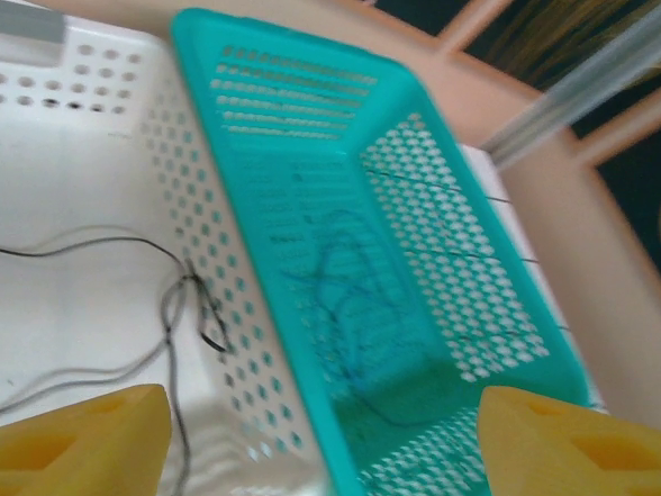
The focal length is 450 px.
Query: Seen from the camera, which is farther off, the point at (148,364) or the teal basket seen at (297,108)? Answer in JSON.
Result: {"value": "teal basket seen at (297,108)"}
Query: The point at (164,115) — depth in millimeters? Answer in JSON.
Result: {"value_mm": 300}
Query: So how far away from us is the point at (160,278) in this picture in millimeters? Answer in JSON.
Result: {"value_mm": 296}
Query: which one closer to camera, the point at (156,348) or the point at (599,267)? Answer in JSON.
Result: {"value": "point at (156,348)"}
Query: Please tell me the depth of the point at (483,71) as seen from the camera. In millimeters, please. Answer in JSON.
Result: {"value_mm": 578}
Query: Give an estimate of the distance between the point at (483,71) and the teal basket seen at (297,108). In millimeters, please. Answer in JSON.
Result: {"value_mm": 307}
